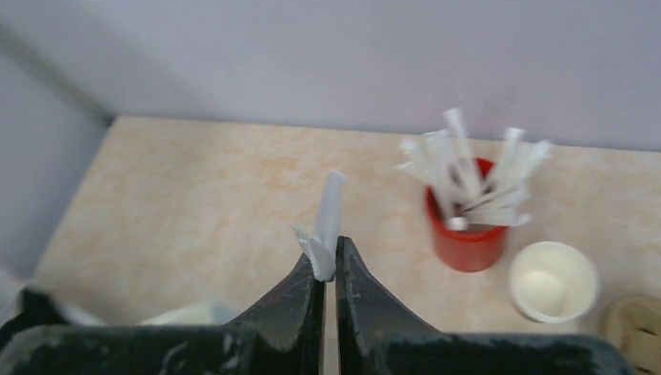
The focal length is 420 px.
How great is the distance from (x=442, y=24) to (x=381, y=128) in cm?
25.9

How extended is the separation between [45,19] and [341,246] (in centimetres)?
80.5

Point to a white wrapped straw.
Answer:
(327, 219)

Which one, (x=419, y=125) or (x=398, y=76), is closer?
(x=398, y=76)

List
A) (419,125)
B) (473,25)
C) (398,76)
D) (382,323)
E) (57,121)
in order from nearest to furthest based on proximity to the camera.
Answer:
(382,323) → (473,25) → (398,76) → (419,125) → (57,121)

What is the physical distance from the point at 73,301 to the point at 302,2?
2.153 feet

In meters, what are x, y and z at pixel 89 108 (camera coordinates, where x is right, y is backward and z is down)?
(-0.533, -0.928, -0.174)

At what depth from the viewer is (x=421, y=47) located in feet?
1.782

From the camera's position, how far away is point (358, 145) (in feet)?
2.429

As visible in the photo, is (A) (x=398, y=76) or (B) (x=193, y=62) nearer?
(A) (x=398, y=76)

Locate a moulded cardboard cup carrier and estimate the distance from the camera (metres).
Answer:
(656, 348), 0.465 metres

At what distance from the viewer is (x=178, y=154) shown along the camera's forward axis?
847mm

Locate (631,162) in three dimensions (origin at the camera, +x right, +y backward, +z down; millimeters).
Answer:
(451, -598, -37)

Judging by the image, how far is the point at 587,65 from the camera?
0.496 m

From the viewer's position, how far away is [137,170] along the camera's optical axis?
0.859 m

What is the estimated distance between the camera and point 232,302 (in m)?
0.672

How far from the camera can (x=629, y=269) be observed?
1.762 ft

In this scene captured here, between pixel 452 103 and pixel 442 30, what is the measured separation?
145mm

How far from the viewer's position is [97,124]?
0.962 meters
